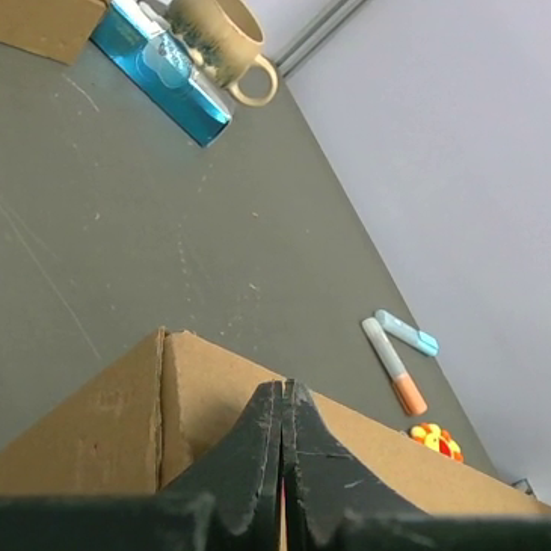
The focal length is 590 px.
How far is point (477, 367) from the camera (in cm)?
80.3
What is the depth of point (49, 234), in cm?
38.7
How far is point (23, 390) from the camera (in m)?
0.318
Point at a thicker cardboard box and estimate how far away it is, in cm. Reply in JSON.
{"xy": [151, 414], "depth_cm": 13.8}
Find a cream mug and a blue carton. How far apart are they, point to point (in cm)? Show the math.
Cream mug: at (212, 18), depth ~ 57.6 cm
Blue carton: at (135, 36), depth ~ 54.4 cm
Offset across the image ~ 7.6 cm
Depth offset = 57.6 - 54.4 = 3.2 cm
Total distance = sqrt(offset across the image**2 + depth offset**2) = sqrt(7.6**2 + 3.2**2) = 8.2 cm
